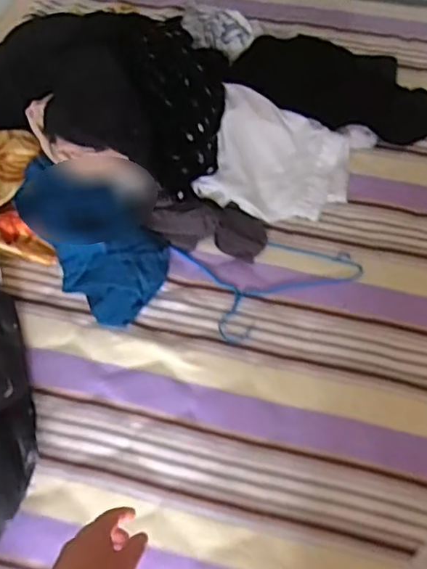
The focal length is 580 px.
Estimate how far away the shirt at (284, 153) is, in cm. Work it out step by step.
Edge pixels: (225, 90), (377, 142)
True size: about 31.2 cm
Apparent size = sqrt((377 - 225)^2 + (142 - 90)^2) = 161 px
Distance from the camera = focal length * true size / apparent size = 580 * 31.2 / 161 = 112.4 cm
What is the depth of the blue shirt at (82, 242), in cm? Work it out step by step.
Edge pixels: (26, 172), (160, 289)
True size: about 32.3 cm
Apparent size = sqrt((160 - 26)^2 + (289 - 172)^2) = 178 px
Distance from the camera = focal length * true size / apparent size = 580 * 32.3 / 178 = 105.2 cm
